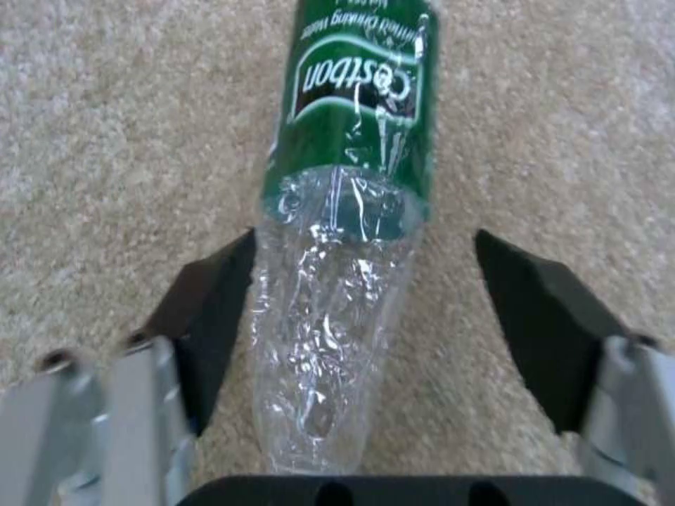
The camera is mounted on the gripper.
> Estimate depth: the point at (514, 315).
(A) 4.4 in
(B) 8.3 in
A
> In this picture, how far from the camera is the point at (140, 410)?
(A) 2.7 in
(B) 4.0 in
A
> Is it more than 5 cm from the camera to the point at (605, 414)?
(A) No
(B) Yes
B
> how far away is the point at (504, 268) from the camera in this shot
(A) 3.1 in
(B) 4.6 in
B
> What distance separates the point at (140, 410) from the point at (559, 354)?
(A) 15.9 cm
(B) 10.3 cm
B
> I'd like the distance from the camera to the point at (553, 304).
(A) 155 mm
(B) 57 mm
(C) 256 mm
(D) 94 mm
D
